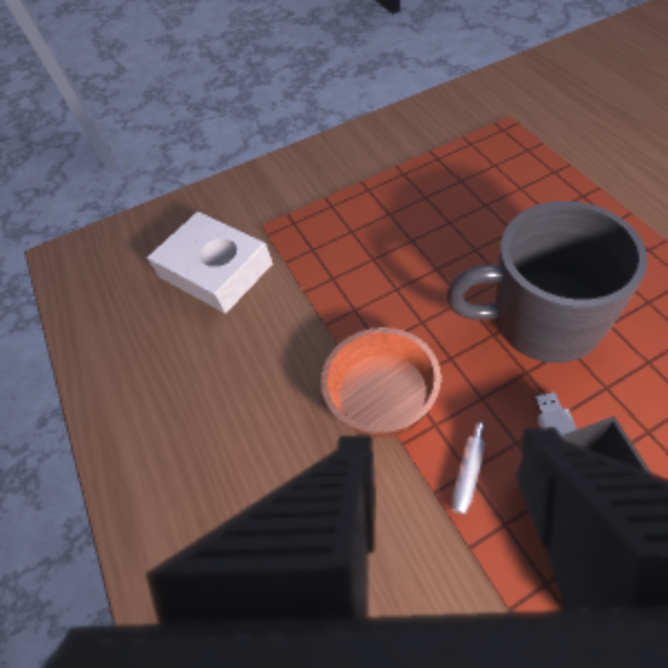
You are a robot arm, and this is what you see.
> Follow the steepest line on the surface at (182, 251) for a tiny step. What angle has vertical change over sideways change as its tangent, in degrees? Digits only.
0
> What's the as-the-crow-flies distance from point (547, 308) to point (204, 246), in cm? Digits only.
24.1
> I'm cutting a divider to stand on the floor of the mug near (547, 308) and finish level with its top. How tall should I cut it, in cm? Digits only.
5.6
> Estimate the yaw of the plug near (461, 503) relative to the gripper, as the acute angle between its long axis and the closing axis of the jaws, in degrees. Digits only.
70
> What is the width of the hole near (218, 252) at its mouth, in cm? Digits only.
2.7
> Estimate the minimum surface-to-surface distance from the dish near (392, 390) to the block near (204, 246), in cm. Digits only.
9.6
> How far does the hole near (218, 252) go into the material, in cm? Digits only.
2.1
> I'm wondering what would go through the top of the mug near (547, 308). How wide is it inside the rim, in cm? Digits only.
7.0
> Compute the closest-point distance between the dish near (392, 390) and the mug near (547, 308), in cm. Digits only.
2.7
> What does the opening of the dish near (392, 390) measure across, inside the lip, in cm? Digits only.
6.2
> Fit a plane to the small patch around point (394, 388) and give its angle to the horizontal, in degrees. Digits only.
0
